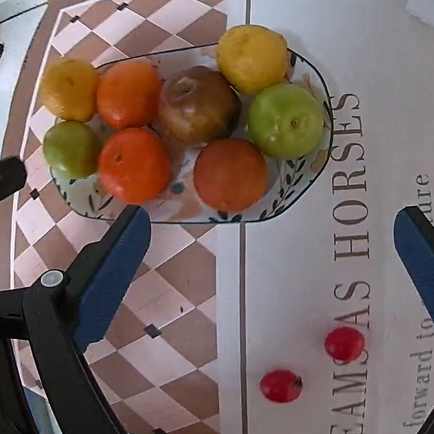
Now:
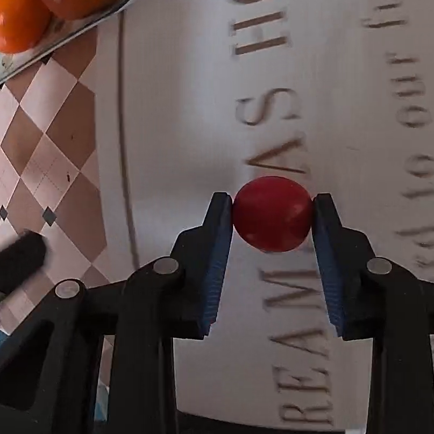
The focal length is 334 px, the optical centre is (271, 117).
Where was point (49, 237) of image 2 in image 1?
[149, 345]
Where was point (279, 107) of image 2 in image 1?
[359, 291]
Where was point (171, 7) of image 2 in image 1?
[289, 211]
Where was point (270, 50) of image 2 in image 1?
[357, 258]
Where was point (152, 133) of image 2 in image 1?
[270, 295]
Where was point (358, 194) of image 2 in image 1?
[393, 336]
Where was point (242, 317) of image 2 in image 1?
[317, 399]
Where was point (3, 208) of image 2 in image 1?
hidden
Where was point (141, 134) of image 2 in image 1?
[260, 294]
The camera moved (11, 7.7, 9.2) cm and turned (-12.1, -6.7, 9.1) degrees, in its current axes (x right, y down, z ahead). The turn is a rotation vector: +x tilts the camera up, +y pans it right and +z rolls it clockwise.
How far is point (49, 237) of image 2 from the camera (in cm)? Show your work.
In image 1: (149, 345)
Lens distortion: too large to triangulate
Depth ~ 19.0 cm
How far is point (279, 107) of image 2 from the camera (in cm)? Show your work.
In image 1: (359, 291)
Lens distortion: too large to triangulate
Depth ~ 15.0 cm
